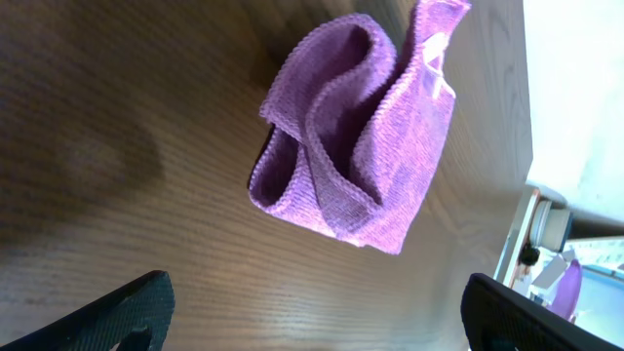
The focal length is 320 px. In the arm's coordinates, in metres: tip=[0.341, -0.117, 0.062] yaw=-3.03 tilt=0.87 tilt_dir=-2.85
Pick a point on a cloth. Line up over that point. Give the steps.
Cloth: pixel (356, 107)
Going straight down, the gripper lands at: (185, 215)
Gap right in the picture ≈ 0.058 m
Gap up in the picture ≈ 0.047 m
Picture right, in the arm's axes = (cos(yaw), sin(yaw)) = (cos(-3.03), sin(-3.03)) = (-0.994, -0.111)
Picture up, in the arm's axes = (-sin(yaw), cos(yaw)) = (0.111, -0.994)
Move = gap right × picture right + gap up × picture up = 0.058 × (-0.994, -0.111) + 0.047 × (0.111, -0.994) = (-0.052, -0.053) m
New position = tip + move = (0.341, -0.117) + (-0.052, -0.053) = (0.289, -0.170) m
Distance to move = √((-0.052)² + (-0.053)²) = 0.074 m
Lined up before the move (within 0.02 m)? 0.074 ≥ 0.02, so no
